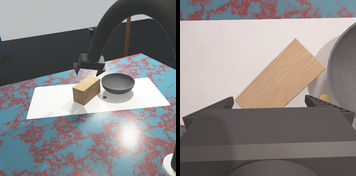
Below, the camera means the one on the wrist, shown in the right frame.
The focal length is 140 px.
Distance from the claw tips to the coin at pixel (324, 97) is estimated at 5.5 inches.
